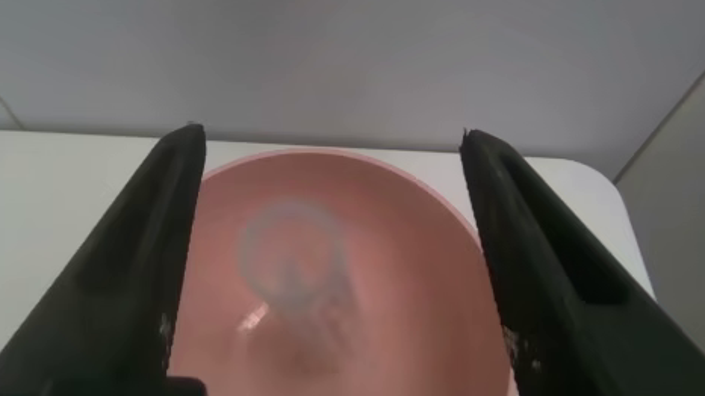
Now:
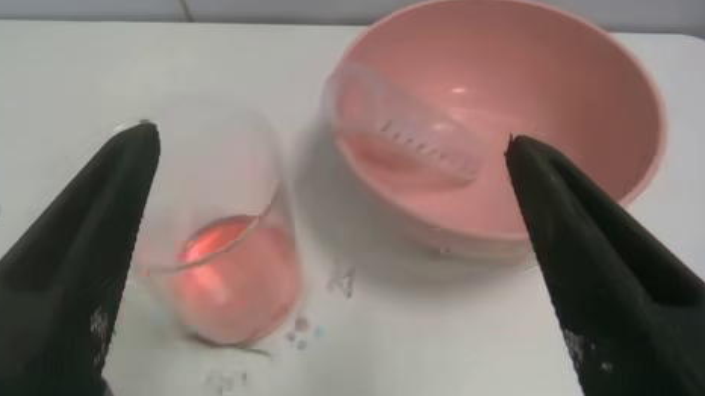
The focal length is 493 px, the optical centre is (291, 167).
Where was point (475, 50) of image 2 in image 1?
[318, 206]
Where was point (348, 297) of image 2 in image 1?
out of view
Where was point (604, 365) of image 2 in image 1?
on the gripper
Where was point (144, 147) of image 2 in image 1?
on the gripper
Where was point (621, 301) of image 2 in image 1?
on the gripper
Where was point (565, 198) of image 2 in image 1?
on the gripper
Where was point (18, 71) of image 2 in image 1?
out of view
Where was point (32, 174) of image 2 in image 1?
out of view
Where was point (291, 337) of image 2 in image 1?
out of view
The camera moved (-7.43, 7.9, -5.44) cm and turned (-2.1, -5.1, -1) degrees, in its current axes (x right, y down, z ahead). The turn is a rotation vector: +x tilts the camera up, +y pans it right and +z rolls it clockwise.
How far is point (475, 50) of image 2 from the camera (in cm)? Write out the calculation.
In image 1: (318, 206)
Lens distortion: small
Without the rotation = (318, 206) rotated by (2.1, 5.1, 1) degrees = (362, 189)
Parallax in y = 189 - 50 = 139 px
Pixels from centre = 189 - 167 = 22 px
Depth = (focal length * move down - pixels from centre * move ahead) / parallax = (493 * 7.9 - 22 * (-5.44)) / 139 = (3894.7 - (-119.68)) / 139 = 4014.38 / 139 = 28.9 cm
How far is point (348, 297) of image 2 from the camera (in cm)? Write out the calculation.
In image 1: out of view, so can't triangulate
Depth: about 25.9 cm
